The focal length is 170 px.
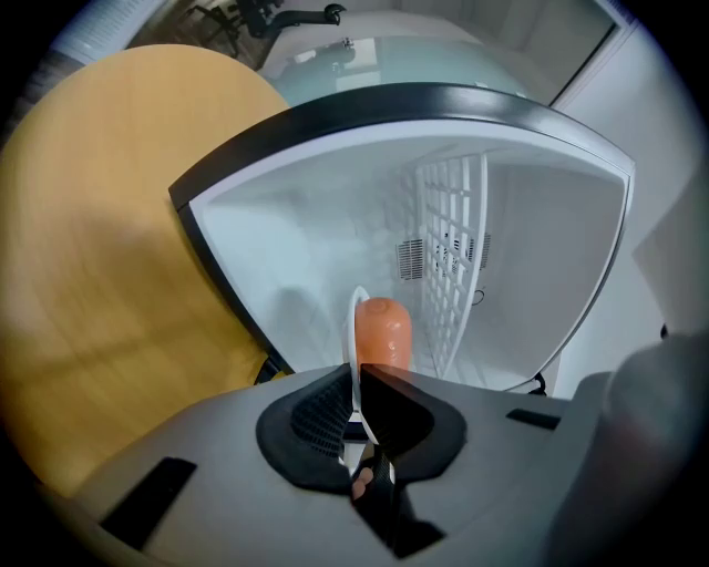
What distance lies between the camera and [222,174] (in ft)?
0.252

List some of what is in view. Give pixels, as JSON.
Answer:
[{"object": "white wire shelf", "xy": [454, 256]}, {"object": "sausage", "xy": [383, 331]}, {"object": "plate", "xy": [352, 342]}]

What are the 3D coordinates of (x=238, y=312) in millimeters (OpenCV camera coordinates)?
(-119, 30, 149)

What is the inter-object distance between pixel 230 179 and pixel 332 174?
203mm

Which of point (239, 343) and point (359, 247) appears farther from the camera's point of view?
point (359, 247)

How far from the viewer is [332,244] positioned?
31.4cm

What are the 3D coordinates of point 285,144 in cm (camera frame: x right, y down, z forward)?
(-3.7, -7.4, 6.9)

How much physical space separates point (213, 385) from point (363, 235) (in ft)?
1.014

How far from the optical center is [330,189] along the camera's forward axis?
25.8 cm

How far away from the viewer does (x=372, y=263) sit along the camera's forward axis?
1.104 ft

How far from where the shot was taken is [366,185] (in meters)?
0.255

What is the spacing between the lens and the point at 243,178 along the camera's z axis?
8.0 centimetres

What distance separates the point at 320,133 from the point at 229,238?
104 millimetres

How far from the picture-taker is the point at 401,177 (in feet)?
0.804

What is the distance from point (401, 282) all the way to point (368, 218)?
0.158 metres

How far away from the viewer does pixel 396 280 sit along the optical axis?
35.9 centimetres

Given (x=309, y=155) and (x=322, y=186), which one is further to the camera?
(x=322, y=186)

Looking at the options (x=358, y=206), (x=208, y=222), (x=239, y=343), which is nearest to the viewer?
(x=208, y=222)
